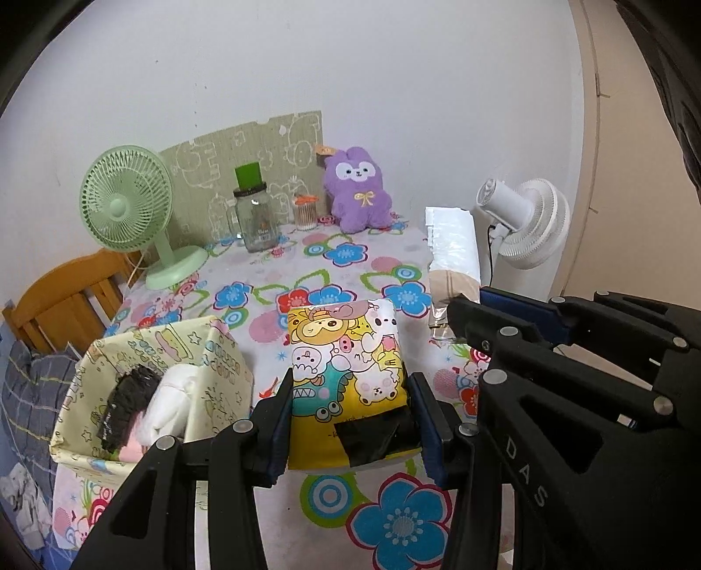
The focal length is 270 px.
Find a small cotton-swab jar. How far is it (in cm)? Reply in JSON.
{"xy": [306, 212], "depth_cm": 59.5}
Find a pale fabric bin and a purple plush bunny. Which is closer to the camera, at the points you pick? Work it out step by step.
Pale fabric bin: pixel (145, 351), depth ≈ 22.9 cm
Purple plush bunny: pixel (357, 190), depth ≈ 55.1 cm
Comparison: 22.9 < 55.1
Closer: pale fabric bin
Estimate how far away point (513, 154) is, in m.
0.696
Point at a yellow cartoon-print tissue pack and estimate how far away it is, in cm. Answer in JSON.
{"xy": [346, 368], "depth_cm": 10.6}
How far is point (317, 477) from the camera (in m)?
0.202
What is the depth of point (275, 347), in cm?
33.2
